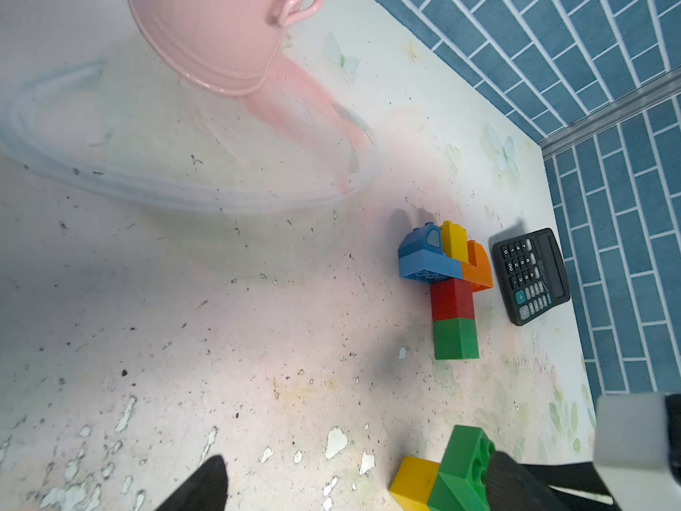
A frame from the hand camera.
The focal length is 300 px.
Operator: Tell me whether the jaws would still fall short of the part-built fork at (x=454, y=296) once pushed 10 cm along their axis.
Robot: yes
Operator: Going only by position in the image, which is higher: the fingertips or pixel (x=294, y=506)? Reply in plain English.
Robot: In the image, the fingertips appear higher than pixel (x=294, y=506).
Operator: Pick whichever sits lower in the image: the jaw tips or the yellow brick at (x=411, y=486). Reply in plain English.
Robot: In the image, the yellow brick at (x=411, y=486) appears lower than the jaw tips.
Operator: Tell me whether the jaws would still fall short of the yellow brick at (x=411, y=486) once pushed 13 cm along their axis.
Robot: no
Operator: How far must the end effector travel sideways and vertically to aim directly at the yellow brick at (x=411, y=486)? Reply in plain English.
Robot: 4.3 cm right and 14.4 cm down to line up with the yellow brick at (x=411, y=486).
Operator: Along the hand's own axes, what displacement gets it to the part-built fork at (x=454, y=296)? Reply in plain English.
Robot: The TCP reaches the part-built fork at (x=454, y=296) after a tool-frame translation of 9.9 cm right, 5.8 cm down and 20.6 cm forward.
